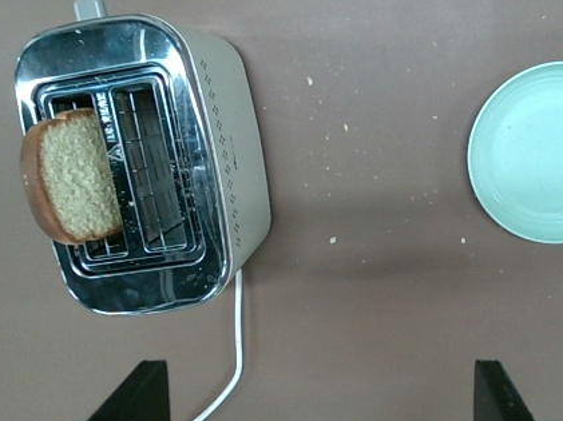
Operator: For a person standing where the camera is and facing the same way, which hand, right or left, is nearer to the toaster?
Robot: left
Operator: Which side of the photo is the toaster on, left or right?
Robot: left
